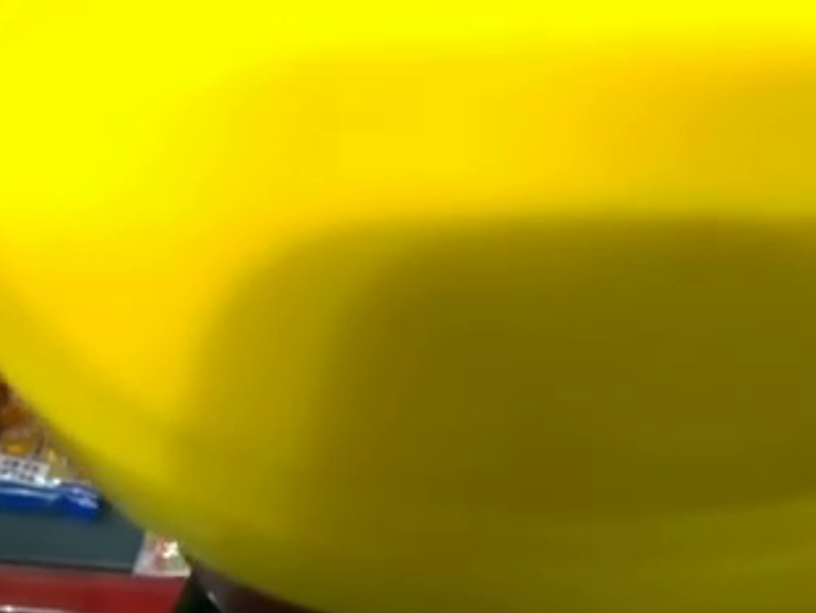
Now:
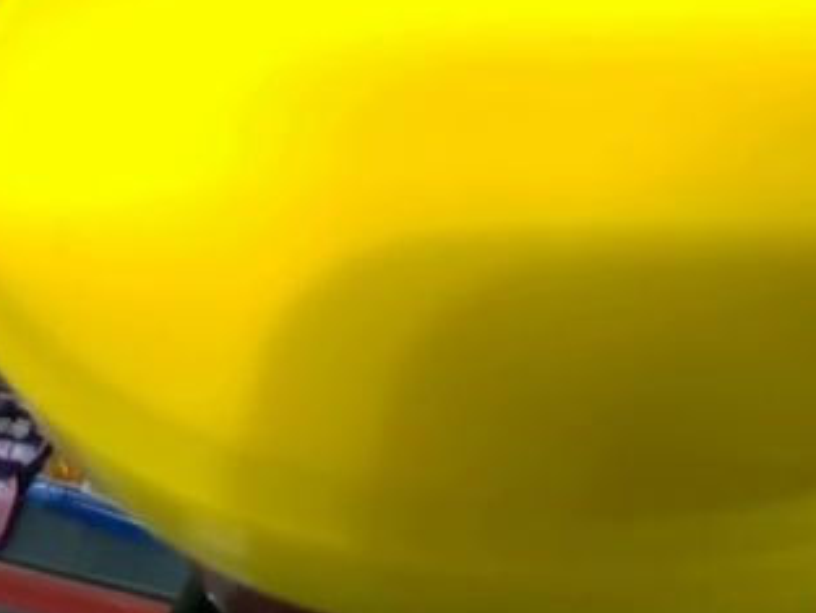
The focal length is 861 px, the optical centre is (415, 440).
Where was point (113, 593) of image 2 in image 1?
[3, 567]
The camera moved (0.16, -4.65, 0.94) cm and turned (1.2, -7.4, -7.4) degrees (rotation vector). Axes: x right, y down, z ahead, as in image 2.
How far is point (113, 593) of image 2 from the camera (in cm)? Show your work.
Same point in image 1: (3, 567)
Lens distortion: small
With the camera's turn undone = (3, 567) rotated by (-1.2, 7.4, 7.4) degrees = (118, 534)
Shift in y = 534 - 593 = -59 px
Pixels from centre = 534 - 440 = 94 px
Depth = (focal length · move down - pixels from centre · move ahead) / shift = (861 · (-4.65) - 94 · 0.94) / (-59) = (-4003.65 - 88.36) / (-59) = -4092.01 / (-59) = 69.4 cm
